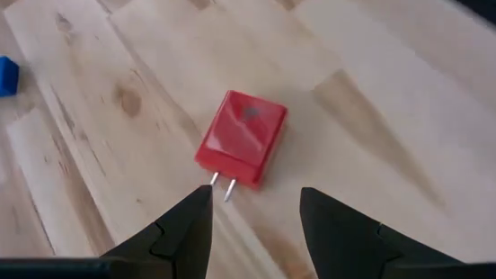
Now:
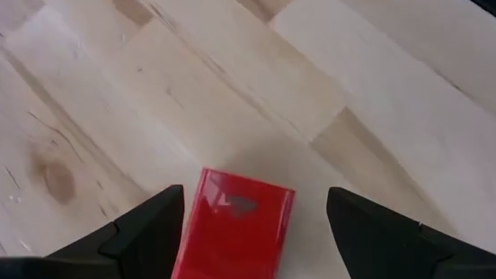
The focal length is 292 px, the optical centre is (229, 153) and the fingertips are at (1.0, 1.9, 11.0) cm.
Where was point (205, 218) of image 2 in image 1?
[223, 119]
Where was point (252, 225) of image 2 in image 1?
[254, 126]
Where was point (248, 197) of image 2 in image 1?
[254, 109]
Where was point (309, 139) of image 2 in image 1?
[311, 87]
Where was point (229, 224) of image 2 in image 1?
[239, 124]
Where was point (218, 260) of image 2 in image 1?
[228, 146]
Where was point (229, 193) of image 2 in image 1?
[242, 106]
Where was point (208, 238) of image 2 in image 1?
[223, 132]
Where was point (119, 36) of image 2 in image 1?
[185, 15]
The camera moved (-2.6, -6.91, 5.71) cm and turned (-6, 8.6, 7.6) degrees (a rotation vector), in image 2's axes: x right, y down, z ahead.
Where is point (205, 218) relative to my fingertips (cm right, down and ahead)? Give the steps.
Same point in image 1: (223, 119)
Lens distortion: small
Without the rotation = (223, 119) rotated by (6, -8.6, -7.6) degrees = (172, 91)
Disparity in y = 91 - 218 = -127 px
Pixels from centre = 91 - 153 = -62 px
Depth = (focal length × move down - pixels from centre × move ahead) / disparity = (292 × (-6.91) - (-62) × 5.71) / (-127) = (-2017.72 - (-354.02)) / (-127) = -1663.7 / (-127) = 13.1 cm
Right of the camera = (x - centre x) × depth / focal length = (205 - 229) × 13.1 / 292 = -1.1 cm
Down from the camera = (y - centre y) × depth / focal length = (218 - 153) × 13.1 / 292 = 2.9 cm
From the fingertips = (right, down, depth) - fingertips = (-1.1, 2.9, 13.1) - (1.0, 1.9, 11.0) = (-2.1, 1.0, 2.1) cm
Between the fingers? no
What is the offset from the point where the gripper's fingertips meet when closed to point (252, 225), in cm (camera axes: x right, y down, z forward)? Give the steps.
Same point in image 1: (254, 126)
Lens distortion: small
Without the rotation = (254, 126) rotated by (6, -8.6, -7.6) degrees = (204, 95)
Disparity in y = 95 - 225 = -130 px
Pixels from centre = 95 - 153 = -58 px
Depth = (focal length × move down - pixels from centre × move ahead) / disparity = (292 × (-6.91) - (-58) × 5.71) / (-130) = (-2017.72 - (-331.18)) / (-130) = -1686.54 / (-130) = 13.0 cm
Right of the camera = (x - centre x) × depth / focal length = (252 - 229) × 13.0 / 292 = 1.0 cm
Down from the camera = (y - centre y) × depth / focal length = (225 - 153) × 13.0 / 292 = 3.2 cm
From the fingertips = (right, down, depth) - fingertips = (1.0, 3.2, 13.0) - (1.0, 1.9, 11.0) = (0.0, 1.3, 2.0) cm
Between the fingers? no
